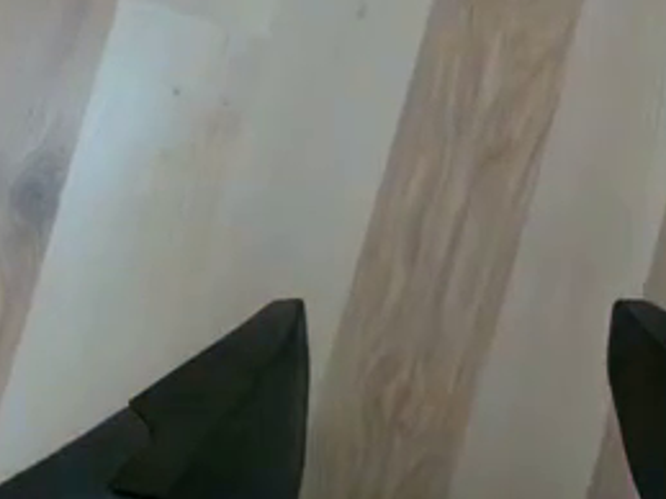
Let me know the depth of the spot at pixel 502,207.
10.0 inches
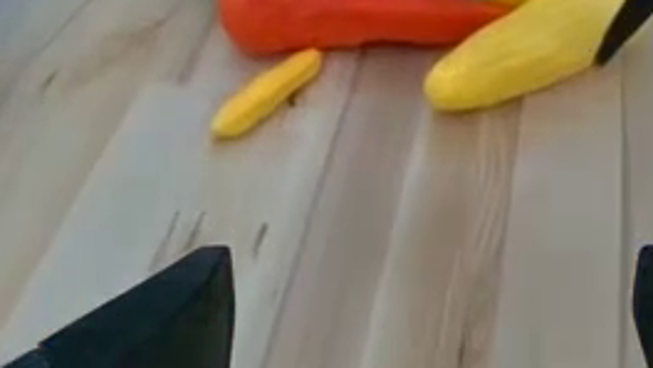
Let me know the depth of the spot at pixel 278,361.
11.2 inches
